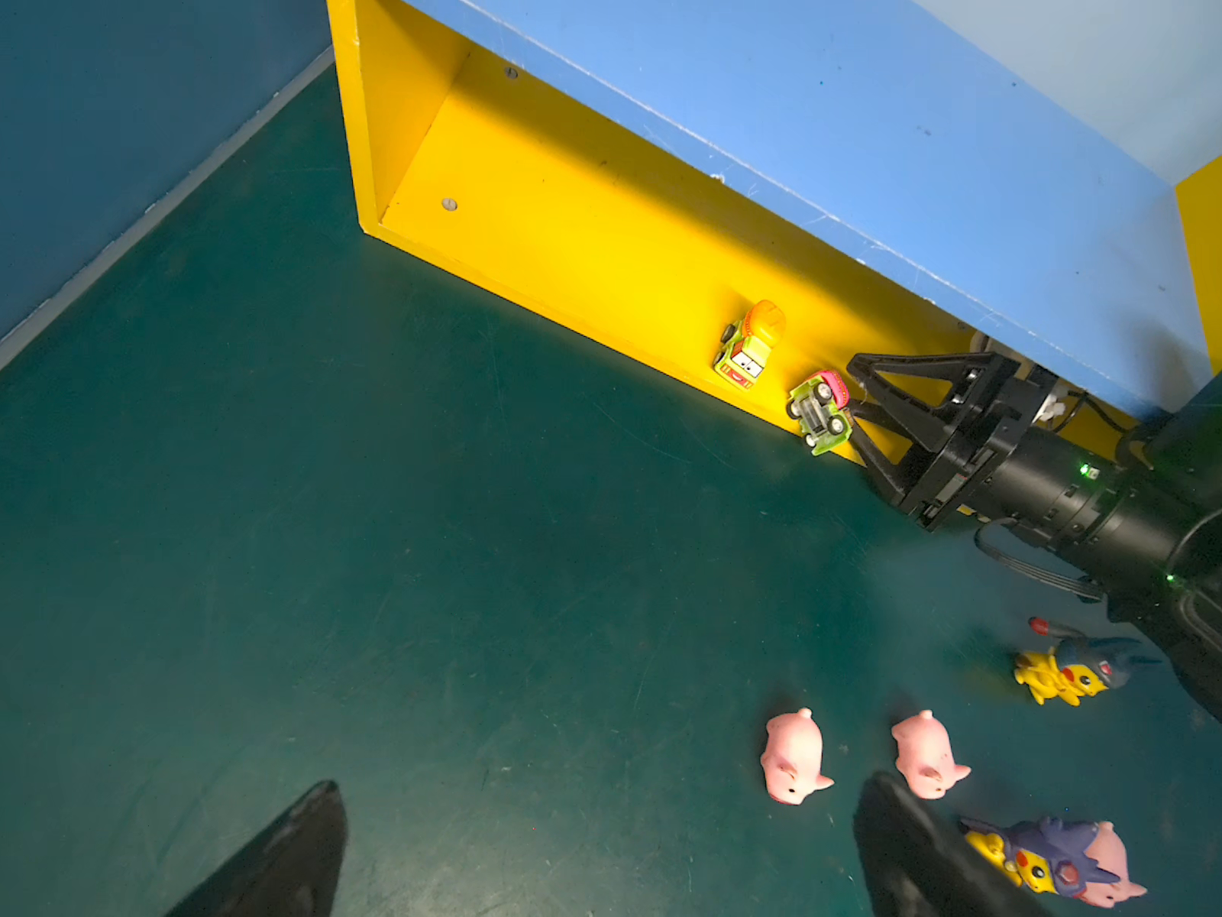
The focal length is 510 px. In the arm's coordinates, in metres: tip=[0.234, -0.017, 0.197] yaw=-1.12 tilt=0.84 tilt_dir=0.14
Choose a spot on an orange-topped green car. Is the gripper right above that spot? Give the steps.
Orange-topped green car: pixel (748, 345)
Going straight down, the gripper lands at: (481, 721)
Error right in the image ≈ 0.149 m
Error up in the image ≈ 0.207 m
Image right, in the arm's axes = (cos(yaw), sin(yaw)) = (cos(-1.12), sin(-1.12)) = (0.436, -0.900)
Image up, in the arm's axes = (-sin(yaw), cos(yaw)) = (0.900, 0.436)
Move = error right * image right + error up * image up = 0.149 * (0.436, -0.900) + 0.207 * (0.900, 0.436) = (0.251, -0.044) m
Target = tip + move = (0.234, -0.017) + (0.251, -0.044) = (0.485, -0.061) m
Length of the move = sqrt(0.251^2 + (-0.044)^2) = 0.255 m
Lined up (within 0.02 m)? 0.255 >= 0.02, so no
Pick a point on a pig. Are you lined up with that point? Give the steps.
Pig: pixel (794, 754)
Going straight down, the gripper lands at: (481, 721)
Error right in the image ≈ 0.170 m
Error up in the image ≈ -0.019 m
Image right, in the arm's axes = (cos(yaw), sin(yaw)) = (cos(-1.12), sin(-1.12)) = (0.436, -0.900)
Image up, in the arm's axes = (-sin(yaw), cos(yaw)) = (0.900, 0.436)
Move = error right * image right + error up * image up = 0.170 * (0.436, -0.900) + (-0.019) * (0.900, 0.436) = (0.057, -0.161) m
Target = tip + move = (0.234, -0.017) + (0.057, -0.161) = (0.291, -0.178) m
Length of the move = sqrt(0.057^2 + (-0.161)^2) = 0.171 m
Lined up (within 0.02 m)? 0.171 >= 0.02, so no
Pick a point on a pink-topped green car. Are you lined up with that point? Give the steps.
Pink-topped green car: pixel (817, 414)
Going straight down, the gripper lands at: (481, 721)
Error right in the image ≈ 0.209 m
Error up in the image ≈ 0.177 m
Image right, in the arm's axes = (cos(yaw), sin(yaw)) = (cos(-1.12), sin(-1.12)) = (0.436, -0.900)
Image up, in the arm's axes = (-sin(yaw), cos(yaw)) = (0.900, 0.436)
Move = error right * image right + error up * image up = 0.209 * (0.436, -0.900) + 0.177 * (0.900, 0.436) = (0.250, -0.111) m
Target = tip + move = (0.234, -0.017) + (0.250, -0.111) = (0.484, -0.128) m
Length of the move = sqrt(0.250^2 + (-0.111)^2) = 0.274 m
Lined up (within 0.02 m)? 0.274 >= 0.02, so no
